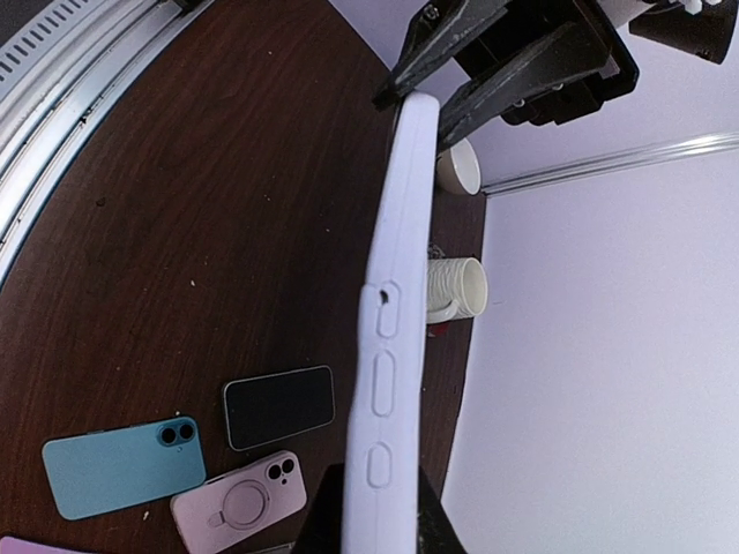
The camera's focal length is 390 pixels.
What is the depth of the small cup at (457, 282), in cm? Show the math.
True size: about 8.9 cm
Opposite edges: (457, 259), (457, 319)
Size in pixels = 319 - 259 = 60 px
Distance = focal length * true size / size in pixels = 390 * 8.9 / 60 = 57.9 cm
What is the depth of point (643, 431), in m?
0.504
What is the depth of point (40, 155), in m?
0.230
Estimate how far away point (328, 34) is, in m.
0.531
